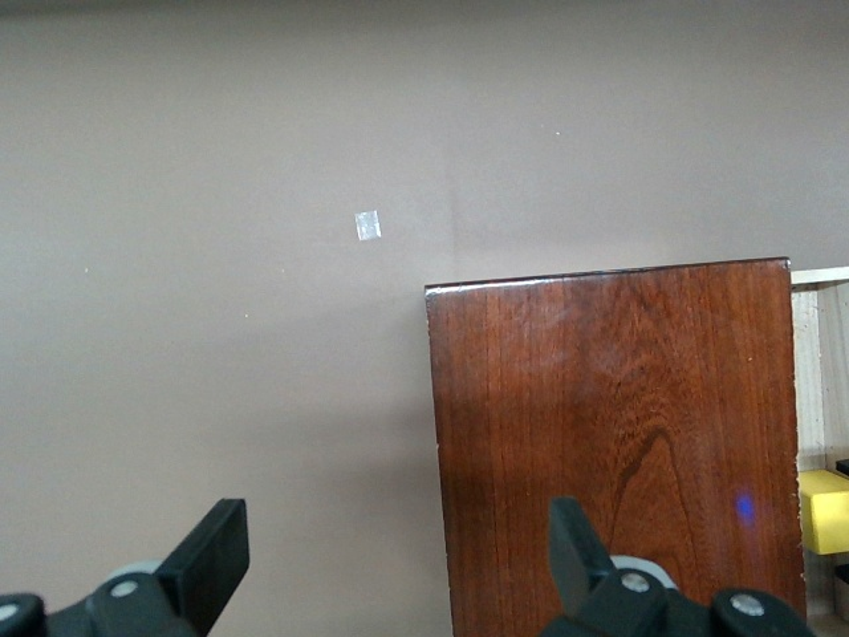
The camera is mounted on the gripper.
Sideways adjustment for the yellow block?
329 millimetres right
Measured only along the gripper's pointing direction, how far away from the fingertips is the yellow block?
roughly 240 millimetres
